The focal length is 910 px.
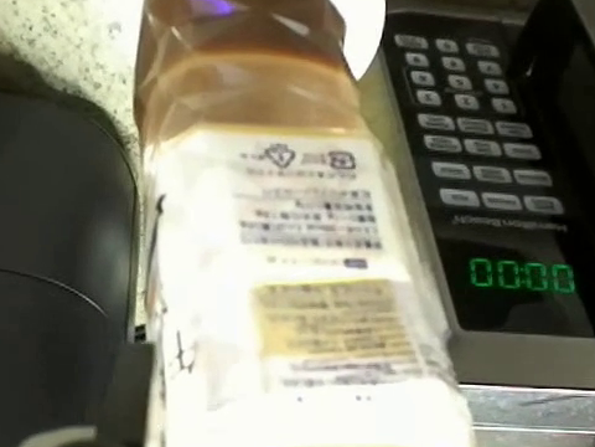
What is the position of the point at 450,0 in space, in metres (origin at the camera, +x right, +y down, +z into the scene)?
(0.087, -0.128, 0.548)

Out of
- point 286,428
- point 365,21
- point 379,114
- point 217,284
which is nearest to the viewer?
point 286,428

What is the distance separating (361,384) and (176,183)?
0.215 ft

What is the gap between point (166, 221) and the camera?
0.656 feet

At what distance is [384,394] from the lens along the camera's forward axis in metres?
0.167

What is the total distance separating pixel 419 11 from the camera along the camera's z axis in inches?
19.36

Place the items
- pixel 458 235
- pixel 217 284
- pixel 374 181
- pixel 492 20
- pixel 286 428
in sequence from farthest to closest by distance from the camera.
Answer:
pixel 492 20, pixel 458 235, pixel 374 181, pixel 217 284, pixel 286 428

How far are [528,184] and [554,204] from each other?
0.047 feet

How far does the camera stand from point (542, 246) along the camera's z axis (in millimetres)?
382

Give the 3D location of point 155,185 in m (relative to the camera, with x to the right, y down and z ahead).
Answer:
(-0.033, -0.009, 0.212)

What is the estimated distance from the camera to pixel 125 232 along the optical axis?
542 millimetres

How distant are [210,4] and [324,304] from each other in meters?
0.105

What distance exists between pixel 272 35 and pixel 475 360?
0.503 feet

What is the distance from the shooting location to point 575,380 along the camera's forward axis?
0.338 metres

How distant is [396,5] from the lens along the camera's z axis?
0.496m

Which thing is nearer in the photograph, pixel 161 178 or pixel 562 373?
pixel 161 178

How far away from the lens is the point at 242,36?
0.236 metres

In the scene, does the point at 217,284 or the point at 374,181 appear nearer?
the point at 217,284

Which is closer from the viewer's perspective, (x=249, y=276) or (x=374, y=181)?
(x=249, y=276)

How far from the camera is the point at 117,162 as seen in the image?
553 millimetres

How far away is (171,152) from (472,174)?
0.219 metres

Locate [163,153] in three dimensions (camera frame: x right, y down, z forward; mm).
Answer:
(-32, -16, 215)

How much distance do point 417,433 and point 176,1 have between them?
5.57 inches
